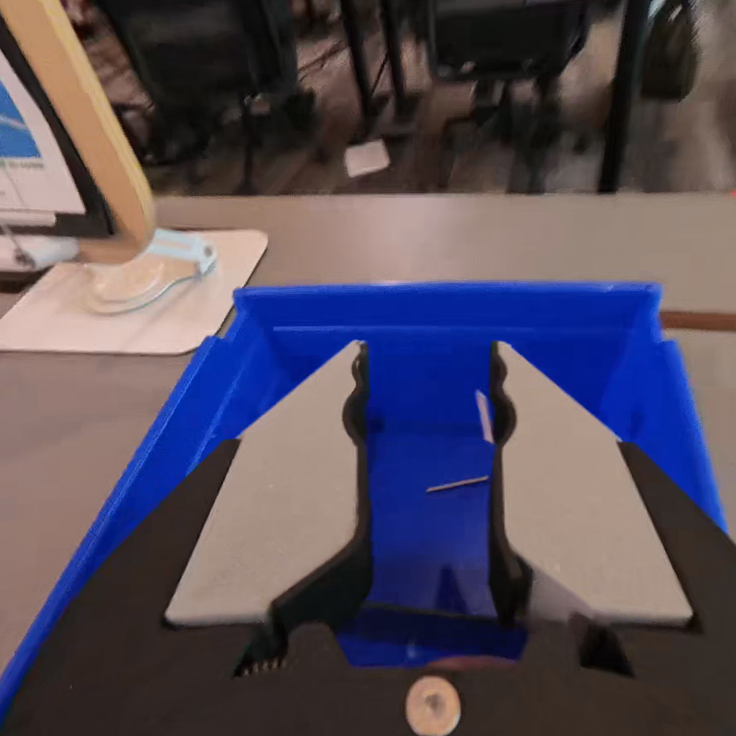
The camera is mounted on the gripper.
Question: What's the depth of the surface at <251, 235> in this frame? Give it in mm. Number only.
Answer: 492

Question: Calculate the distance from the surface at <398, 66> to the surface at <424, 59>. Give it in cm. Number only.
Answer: 91.5

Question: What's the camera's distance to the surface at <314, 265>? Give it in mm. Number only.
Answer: 443

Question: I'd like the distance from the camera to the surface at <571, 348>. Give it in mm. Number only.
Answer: 227

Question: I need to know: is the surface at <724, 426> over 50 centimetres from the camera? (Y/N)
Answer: N.

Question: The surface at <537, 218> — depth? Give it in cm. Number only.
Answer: 41.8

